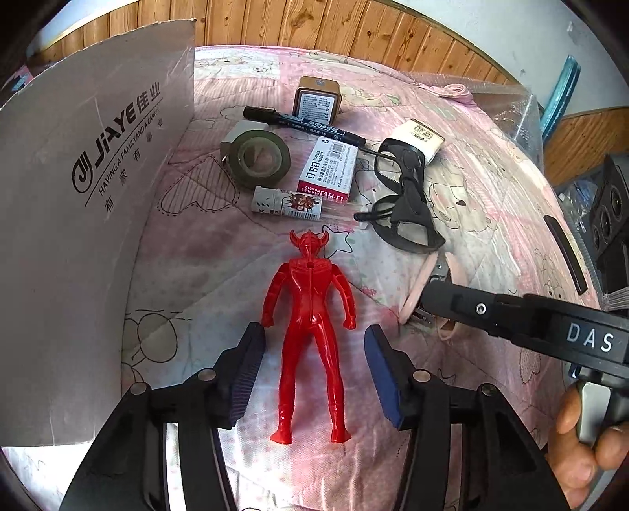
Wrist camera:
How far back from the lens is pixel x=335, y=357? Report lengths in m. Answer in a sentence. Along the camera's viewing axis, pixel x=335, y=357 is 0.110m out.
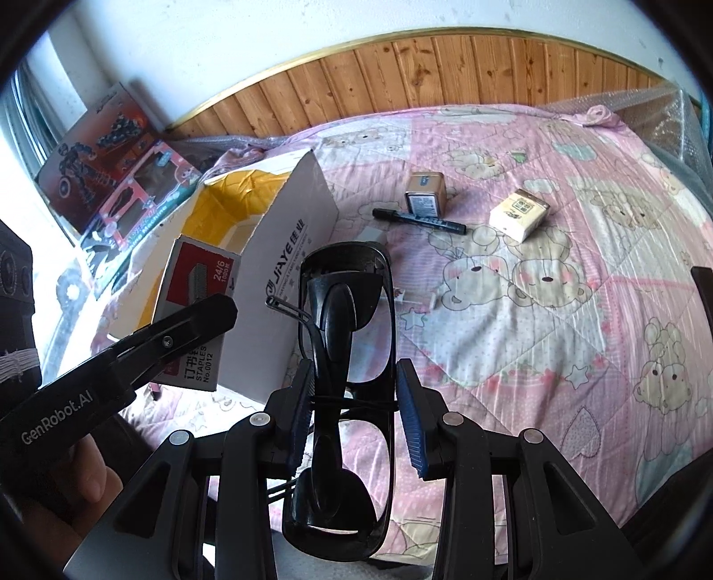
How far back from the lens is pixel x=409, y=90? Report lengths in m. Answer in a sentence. Along the camera's viewing axis, pixel x=409, y=90 is 0.527m out.
